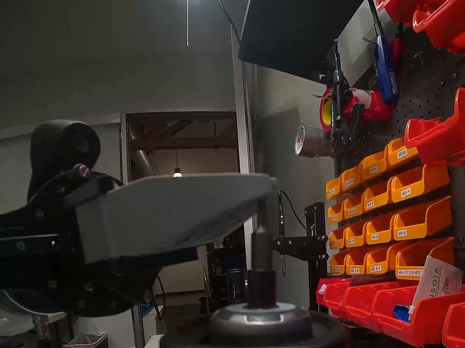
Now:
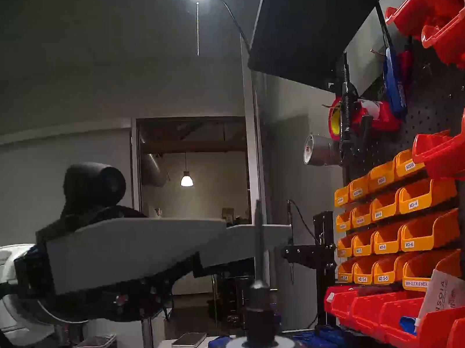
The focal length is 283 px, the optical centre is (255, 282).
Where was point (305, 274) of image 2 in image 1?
[296, 267]
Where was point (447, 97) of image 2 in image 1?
[439, 85]
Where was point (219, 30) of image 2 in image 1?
[210, 25]
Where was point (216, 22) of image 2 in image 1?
[206, 13]
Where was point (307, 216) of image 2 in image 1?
[298, 208]
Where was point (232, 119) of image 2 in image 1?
[222, 114]
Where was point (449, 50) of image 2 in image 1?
[441, 34]
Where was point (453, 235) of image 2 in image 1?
[446, 222]
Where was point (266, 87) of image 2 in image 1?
[256, 82]
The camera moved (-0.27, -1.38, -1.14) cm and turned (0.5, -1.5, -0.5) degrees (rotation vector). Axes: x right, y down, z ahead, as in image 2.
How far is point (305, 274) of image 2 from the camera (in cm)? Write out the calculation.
In image 1: (296, 267)
Lens distortion: small
Corrected for the turn = (296, 267) rotated by (-0.5, 1.5, 0.5) degrees = (304, 270)
Parallax in y = 270 - 274 = -4 px, too small to triangulate
Estimated depth: about 151.2 cm
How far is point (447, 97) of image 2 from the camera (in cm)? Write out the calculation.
In image 1: (439, 85)
Lens distortion: too large to triangulate
Estimated depth: about 47.3 cm
